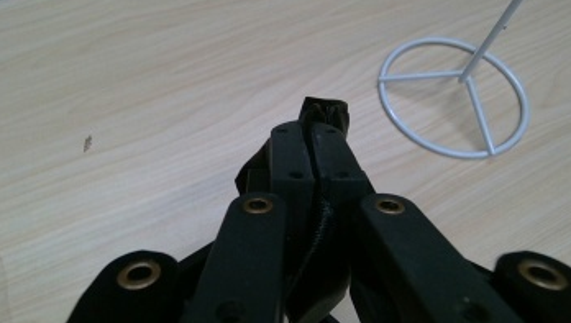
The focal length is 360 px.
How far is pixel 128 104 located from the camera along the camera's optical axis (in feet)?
1.05

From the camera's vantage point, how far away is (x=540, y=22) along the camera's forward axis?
383mm

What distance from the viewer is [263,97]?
327mm

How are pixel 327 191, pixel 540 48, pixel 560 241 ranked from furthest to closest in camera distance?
pixel 540 48 > pixel 560 241 > pixel 327 191

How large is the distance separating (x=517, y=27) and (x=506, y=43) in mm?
31

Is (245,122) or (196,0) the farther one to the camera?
(196,0)

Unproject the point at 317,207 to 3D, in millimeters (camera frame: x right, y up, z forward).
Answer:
(8, -11, 88)

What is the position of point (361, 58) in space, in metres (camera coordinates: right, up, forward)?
(0.075, 0.102, 0.351)

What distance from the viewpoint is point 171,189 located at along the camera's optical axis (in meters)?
0.28

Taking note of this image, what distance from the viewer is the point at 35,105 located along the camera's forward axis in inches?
12.43

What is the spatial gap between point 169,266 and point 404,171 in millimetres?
264

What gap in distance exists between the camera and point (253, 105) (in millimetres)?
323

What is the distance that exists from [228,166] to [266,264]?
239 mm

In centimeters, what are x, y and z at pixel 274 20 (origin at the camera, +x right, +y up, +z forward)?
(-1.1, 14.9, 37.1)

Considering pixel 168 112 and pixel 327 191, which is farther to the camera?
pixel 168 112

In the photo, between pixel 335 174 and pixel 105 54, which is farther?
pixel 105 54

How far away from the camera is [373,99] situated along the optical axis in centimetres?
33.0

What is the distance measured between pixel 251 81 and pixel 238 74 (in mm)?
15

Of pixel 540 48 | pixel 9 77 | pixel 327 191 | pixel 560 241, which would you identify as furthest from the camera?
pixel 540 48

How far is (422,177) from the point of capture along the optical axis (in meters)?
0.30

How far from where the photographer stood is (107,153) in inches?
11.70

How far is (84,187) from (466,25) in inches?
15.85

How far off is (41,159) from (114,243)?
102 millimetres
